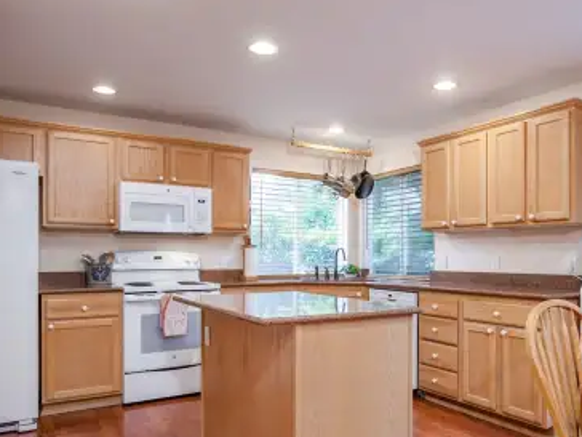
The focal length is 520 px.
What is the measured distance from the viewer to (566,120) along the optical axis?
3.33 meters

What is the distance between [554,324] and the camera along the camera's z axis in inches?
76.2

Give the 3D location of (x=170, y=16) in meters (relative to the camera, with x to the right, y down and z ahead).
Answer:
(-0.61, -1.05, 2.98)

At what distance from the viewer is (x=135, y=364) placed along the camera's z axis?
419 centimetres

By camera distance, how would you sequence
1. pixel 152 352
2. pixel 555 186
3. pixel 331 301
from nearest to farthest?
1. pixel 331 301
2. pixel 555 186
3. pixel 152 352

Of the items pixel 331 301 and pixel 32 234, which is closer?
pixel 331 301

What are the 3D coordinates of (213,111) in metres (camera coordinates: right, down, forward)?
(-0.64, -0.91, 4.77)

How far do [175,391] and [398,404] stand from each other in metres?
2.54

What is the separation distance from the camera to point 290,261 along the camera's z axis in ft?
18.8

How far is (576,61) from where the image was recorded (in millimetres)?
3217

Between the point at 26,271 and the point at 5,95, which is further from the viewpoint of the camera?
the point at 5,95

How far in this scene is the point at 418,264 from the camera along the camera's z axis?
5.24 metres

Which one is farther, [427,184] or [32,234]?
[427,184]

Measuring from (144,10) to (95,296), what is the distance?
7.09ft

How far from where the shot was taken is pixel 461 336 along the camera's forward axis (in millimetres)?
3610

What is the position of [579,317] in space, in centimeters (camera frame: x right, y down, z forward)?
(115, 39, 191)

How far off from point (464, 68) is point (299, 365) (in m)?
2.41

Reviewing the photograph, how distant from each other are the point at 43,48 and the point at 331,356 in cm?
266

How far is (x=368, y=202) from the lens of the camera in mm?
5975

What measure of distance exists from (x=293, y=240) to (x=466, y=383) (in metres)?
2.69

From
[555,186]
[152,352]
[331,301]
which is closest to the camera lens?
[331,301]

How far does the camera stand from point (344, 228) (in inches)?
238

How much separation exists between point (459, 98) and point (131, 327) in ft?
10.3
